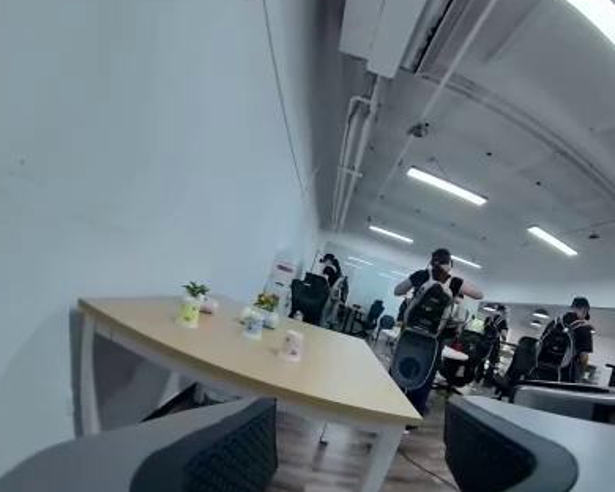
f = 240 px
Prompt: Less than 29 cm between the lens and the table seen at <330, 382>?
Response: no

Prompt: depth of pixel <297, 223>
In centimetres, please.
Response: about 369.9 cm

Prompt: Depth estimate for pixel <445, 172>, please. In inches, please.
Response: about 154.1 in

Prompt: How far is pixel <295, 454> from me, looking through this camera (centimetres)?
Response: about 113.1 cm

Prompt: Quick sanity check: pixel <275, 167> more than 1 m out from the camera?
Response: yes

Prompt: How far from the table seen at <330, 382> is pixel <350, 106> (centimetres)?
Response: about 255.4 cm

